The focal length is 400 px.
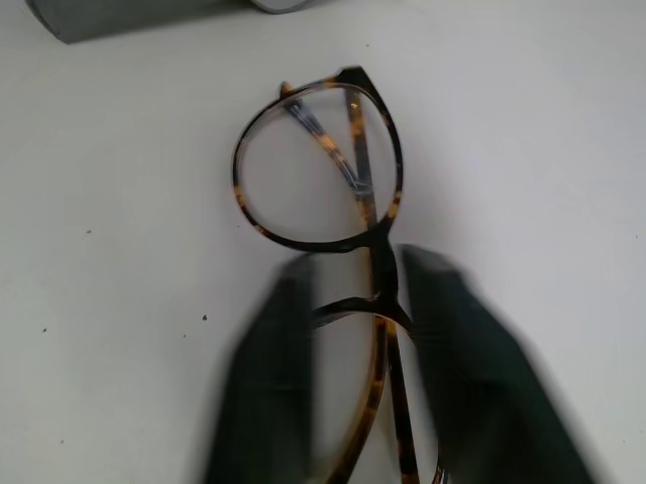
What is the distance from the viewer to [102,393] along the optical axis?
0.089 meters

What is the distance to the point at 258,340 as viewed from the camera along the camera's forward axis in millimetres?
70

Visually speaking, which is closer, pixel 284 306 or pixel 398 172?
pixel 284 306

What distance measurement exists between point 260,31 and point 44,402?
12.4 cm

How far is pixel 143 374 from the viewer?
0.304 ft

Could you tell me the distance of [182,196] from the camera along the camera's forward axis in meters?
0.109

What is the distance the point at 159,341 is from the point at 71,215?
39 mm

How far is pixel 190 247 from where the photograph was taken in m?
0.106

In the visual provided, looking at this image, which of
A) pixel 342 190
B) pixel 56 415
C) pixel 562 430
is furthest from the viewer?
pixel 342 190

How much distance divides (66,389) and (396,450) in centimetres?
8.0

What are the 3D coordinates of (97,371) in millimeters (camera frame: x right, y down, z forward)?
(-51, 30, 90)

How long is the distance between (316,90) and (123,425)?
11.1 cm

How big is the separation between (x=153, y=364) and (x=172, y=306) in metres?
0.014

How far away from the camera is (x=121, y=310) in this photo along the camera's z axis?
0.316 ft

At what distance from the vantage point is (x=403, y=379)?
0.096 metres

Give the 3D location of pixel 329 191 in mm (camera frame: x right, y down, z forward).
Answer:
(4, -16, 123)

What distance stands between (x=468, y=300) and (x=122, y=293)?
80 millimetres

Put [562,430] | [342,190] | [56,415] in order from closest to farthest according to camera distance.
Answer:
[562,430]
[56,415]
[342,190]

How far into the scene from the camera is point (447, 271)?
0.082 metres

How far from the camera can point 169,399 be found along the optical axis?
92 mm

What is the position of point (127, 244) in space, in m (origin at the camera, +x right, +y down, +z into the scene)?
(-0.049, 0.001, 0.101)

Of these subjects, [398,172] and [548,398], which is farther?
[398,172]

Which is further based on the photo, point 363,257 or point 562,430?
point 363,257
